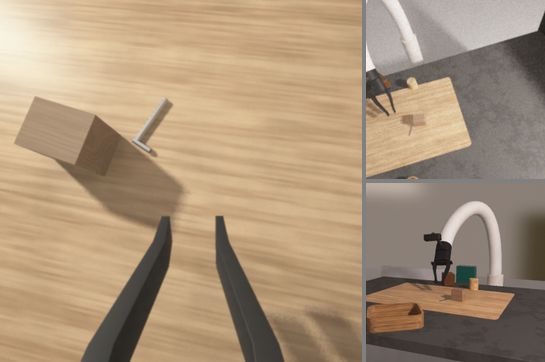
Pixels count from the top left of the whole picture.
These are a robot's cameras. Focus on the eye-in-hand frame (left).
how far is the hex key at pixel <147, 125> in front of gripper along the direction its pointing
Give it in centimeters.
9.1cm
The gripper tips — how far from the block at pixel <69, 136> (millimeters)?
102mm
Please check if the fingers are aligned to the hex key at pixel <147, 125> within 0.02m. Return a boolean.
false
